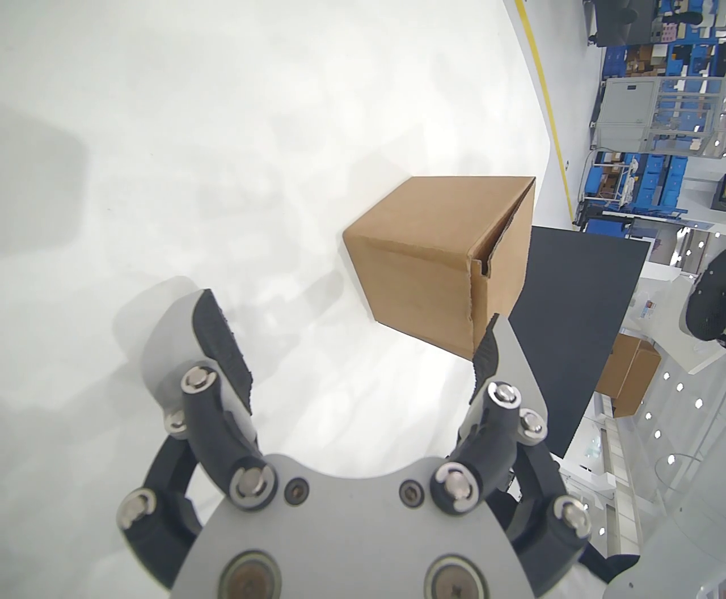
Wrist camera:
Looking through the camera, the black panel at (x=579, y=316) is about 846 millimetres away.
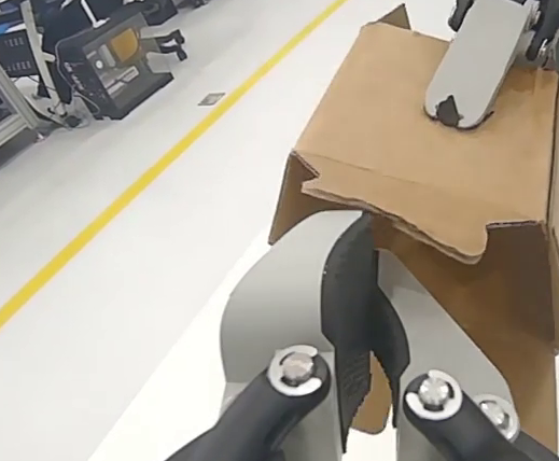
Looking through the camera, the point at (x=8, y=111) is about 3146 millimetres away.
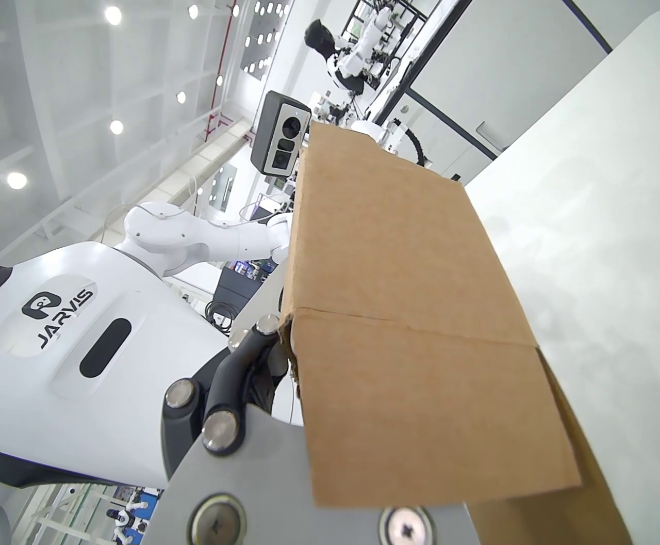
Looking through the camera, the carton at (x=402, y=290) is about 80 millimetres away.
